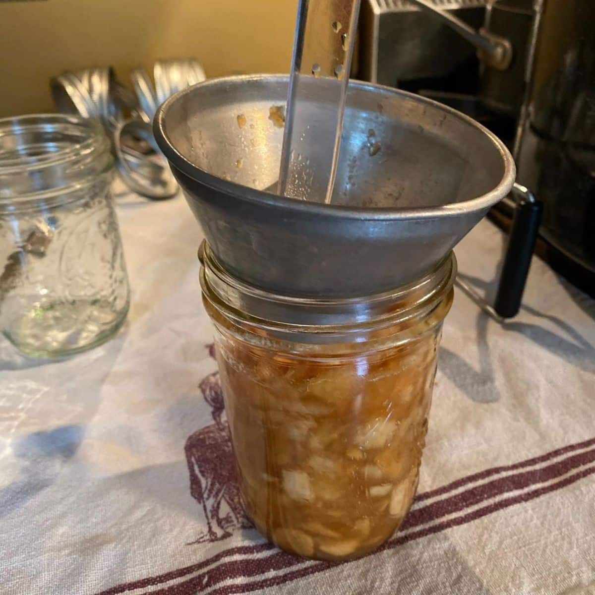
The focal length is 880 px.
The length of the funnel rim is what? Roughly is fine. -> approx. 12 cm
